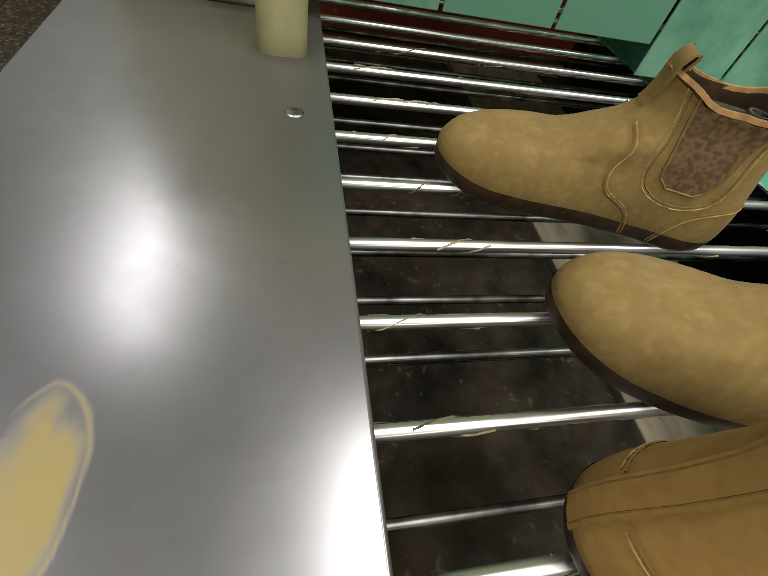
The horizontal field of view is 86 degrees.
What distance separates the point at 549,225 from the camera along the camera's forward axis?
0.882m

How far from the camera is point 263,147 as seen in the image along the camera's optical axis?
324 millimetres

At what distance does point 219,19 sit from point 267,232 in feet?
1.090

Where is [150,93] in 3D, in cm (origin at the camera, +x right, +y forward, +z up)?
(-19.4, 34.1, 16.2)

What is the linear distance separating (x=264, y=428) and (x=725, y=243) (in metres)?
1.129

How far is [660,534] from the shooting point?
160 mm

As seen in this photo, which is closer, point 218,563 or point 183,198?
point 218,563

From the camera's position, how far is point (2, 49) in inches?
65.13

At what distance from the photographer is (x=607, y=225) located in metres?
0.376

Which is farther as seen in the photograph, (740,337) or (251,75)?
(251,75)

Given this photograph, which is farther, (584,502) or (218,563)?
(584,502)

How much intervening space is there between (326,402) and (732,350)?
233 millimetres

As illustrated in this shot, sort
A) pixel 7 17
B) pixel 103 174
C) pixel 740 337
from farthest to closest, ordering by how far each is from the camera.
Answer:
pixel 7 17 > pixel 103 174 > pixel 740 337

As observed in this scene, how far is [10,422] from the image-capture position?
175 mm

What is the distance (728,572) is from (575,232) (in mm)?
827

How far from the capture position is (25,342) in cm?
19.7

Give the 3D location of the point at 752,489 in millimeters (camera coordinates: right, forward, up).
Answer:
(120, 134, -66)

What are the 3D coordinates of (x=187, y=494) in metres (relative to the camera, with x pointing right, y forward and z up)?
(-0.082, 0.170, -0.086)

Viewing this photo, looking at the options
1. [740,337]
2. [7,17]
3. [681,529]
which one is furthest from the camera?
[7,17]

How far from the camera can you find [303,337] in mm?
225

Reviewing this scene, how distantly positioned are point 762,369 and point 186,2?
61.5cm

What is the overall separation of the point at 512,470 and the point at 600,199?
14.89 inches

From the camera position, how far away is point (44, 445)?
0.171 meters
